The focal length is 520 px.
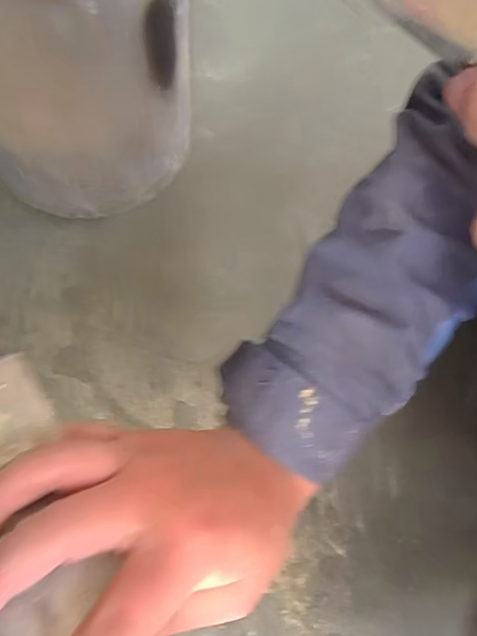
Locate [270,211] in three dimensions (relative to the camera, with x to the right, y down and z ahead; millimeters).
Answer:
(40, -131, 656)

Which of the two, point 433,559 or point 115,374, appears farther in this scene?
point 115,374

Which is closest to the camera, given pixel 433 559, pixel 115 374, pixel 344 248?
pixel 344 248

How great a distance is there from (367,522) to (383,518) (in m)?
0.016

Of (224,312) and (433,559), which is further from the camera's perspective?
(224,312)

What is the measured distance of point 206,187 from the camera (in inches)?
26.10

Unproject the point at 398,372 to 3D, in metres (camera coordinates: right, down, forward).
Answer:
(0.082, 0.029, 0.267)

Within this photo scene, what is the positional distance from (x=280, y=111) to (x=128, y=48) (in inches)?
12.02

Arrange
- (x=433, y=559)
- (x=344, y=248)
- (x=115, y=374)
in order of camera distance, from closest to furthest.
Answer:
1. (x=344, y=248)
2. (x=433, y=559)
3. (x=115, y=374)

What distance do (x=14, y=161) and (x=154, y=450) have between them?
0.458 metres

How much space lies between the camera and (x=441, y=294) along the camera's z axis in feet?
0.877

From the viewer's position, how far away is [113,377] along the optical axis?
0.567m

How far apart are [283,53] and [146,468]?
719mm

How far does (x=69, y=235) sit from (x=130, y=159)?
0.128 metres

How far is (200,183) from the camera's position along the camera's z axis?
665mm

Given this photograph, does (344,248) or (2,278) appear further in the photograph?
(2,278)

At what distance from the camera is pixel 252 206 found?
25.90 inches

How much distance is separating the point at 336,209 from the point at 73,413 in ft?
1.293

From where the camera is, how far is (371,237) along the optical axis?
0.272 metres

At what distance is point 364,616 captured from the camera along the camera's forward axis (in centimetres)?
47.7

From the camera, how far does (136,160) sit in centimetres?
59.3

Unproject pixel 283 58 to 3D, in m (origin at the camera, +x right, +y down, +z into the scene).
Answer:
(0.065, -0.374, 0.766)

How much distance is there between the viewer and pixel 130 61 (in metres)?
0.494
